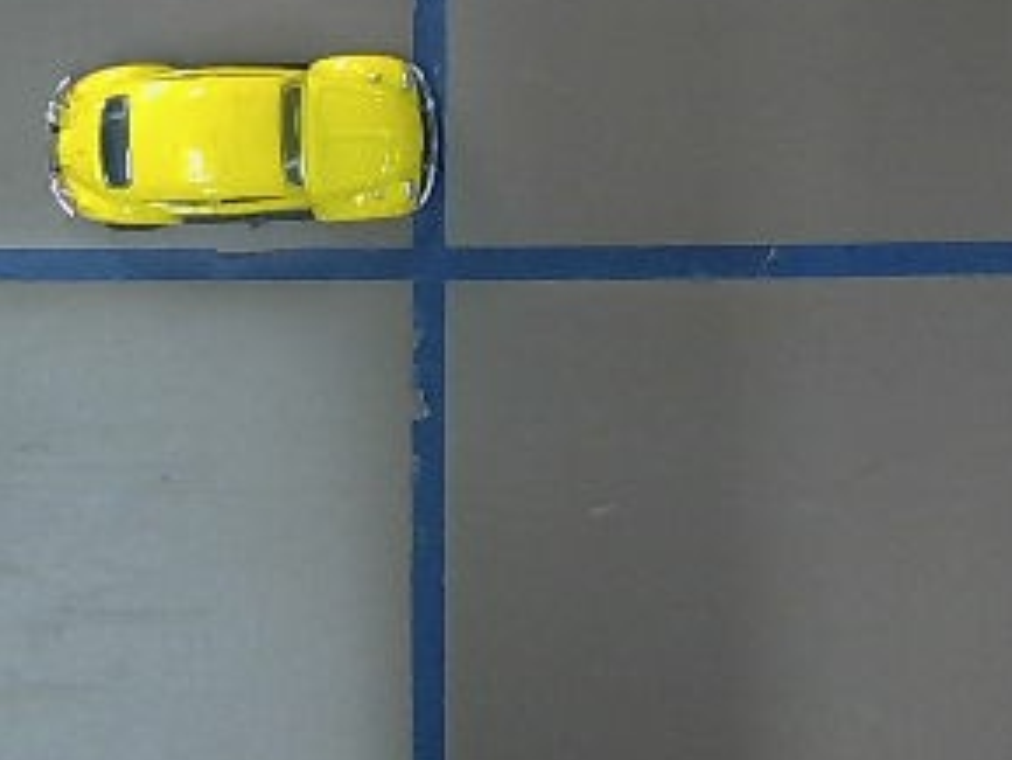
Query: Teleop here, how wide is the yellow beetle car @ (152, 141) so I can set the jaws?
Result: Something like 42 millimetres.
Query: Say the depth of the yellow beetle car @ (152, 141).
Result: The camera is 449 millimetres from the yellow beetle car @ (152, 141).
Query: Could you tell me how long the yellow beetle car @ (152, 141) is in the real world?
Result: Roughly 111 millimetres at its longest.
